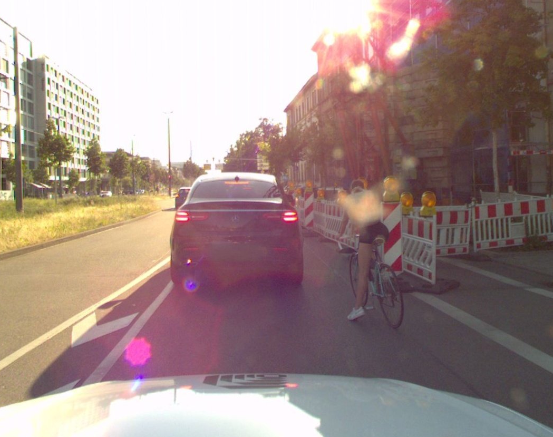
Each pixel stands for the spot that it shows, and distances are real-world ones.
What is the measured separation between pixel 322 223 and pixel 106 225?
8008 millimetres

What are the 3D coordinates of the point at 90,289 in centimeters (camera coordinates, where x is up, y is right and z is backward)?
(-102, -277, -741)

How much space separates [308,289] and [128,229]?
11622 millimetres

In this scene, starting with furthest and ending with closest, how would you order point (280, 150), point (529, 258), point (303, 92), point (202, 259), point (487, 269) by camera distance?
point (303, 92), point (280, 150), point (529, 258), point (487, 269), point (202, 259)

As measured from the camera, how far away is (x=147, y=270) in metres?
9.22

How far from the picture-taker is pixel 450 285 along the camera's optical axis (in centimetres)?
754

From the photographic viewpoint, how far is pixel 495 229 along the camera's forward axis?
11097 mm

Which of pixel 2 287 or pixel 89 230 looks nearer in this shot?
pixel 2 287

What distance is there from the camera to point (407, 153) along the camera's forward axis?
1536cm

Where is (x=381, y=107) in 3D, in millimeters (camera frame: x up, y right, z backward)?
(3332, 3067, -15477)

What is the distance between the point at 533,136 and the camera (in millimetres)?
17201

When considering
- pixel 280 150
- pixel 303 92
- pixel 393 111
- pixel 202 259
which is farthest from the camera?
pixel 303 92

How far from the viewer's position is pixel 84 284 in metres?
7.87

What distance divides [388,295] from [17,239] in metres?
9.94

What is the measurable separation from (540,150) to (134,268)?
485 inches

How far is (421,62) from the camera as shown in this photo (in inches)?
488

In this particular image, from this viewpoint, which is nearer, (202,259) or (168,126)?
(202,259)

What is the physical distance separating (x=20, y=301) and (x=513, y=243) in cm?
933

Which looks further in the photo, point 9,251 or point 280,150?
point 280,150

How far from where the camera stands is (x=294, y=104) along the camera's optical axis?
66.7 meters

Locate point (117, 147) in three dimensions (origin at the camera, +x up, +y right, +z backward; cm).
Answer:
(704, -1605, -4929)

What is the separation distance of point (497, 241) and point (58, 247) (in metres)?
10.0

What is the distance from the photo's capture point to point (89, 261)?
10160 millimetres
